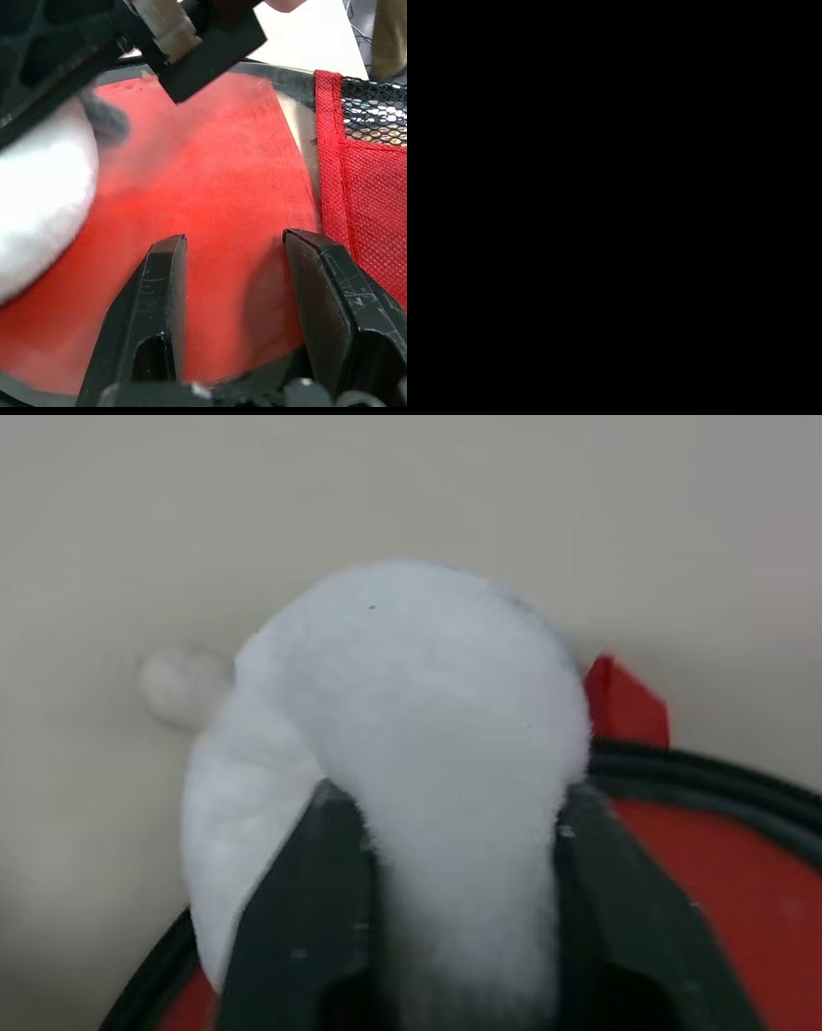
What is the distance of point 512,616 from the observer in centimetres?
8.0

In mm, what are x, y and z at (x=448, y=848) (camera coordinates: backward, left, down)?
(-69, -4, 13)

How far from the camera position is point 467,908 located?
6.8 cm

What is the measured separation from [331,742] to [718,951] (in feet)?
0.147

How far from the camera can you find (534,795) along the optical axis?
71 millimetres

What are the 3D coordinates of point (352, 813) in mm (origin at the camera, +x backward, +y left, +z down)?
(-74, 6, 10)

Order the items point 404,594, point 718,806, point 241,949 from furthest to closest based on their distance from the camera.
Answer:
point 718,806
point 404,594
point 241,949

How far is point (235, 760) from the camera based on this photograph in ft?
0.301

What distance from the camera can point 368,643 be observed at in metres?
0.079

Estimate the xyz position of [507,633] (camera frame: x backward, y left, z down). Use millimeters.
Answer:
(-77, -11, -10)

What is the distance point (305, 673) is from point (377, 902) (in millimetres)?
31

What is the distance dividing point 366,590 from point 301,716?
1.8 centimetres

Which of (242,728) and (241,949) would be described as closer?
(241,949)

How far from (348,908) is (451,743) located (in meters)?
0.021

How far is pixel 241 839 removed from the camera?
0.087 m

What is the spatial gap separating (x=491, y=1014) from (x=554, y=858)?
0.054 feet

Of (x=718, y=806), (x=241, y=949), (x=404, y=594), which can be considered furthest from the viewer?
(x=718, y=806)

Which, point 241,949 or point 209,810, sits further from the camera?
point 209,810

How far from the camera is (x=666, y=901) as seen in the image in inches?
2.50

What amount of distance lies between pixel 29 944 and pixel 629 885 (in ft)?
0.514

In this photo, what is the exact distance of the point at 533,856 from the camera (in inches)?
2.72

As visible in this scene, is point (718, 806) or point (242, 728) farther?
point (718, 806)

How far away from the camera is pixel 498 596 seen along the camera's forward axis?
0.083 meters
